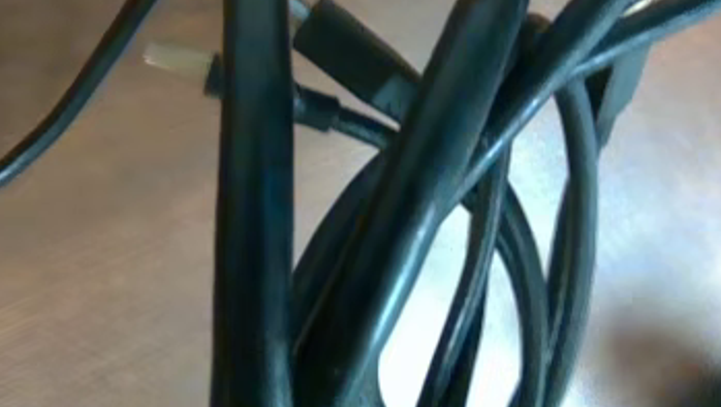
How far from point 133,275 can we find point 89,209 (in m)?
0.03

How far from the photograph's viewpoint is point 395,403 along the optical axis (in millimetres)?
314

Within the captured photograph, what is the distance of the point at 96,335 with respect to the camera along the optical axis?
23.7 centimetres

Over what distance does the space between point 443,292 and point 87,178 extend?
0.17 m

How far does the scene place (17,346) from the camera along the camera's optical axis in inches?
8.78

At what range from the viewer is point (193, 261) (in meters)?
0.25

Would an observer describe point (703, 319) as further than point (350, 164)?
Yes

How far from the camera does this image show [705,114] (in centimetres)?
39.9

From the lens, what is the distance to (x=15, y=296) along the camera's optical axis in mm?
220

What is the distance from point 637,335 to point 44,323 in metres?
0.32

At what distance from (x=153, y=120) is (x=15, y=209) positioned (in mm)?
56

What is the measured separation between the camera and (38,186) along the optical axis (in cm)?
21.9

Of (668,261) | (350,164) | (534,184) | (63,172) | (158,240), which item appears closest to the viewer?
(63,172)

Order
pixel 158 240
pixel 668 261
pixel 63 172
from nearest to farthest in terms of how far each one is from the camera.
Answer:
pixel 63 172 → pixel 158 240 → pixel 668 261

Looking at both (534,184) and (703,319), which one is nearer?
(534,184)

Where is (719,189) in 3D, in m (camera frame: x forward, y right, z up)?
(0.419, 0.214, 0.009)

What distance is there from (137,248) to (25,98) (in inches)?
2.56

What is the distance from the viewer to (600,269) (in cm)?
37.4

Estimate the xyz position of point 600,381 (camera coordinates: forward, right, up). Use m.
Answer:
(0.391, 0.134, -0.101)

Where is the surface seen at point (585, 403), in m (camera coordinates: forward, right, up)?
(0.387, 0.125, -0.113)

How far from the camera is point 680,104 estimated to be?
15.21 inches

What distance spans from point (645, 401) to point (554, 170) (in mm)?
170

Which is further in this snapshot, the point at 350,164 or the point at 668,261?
the point at 668,261
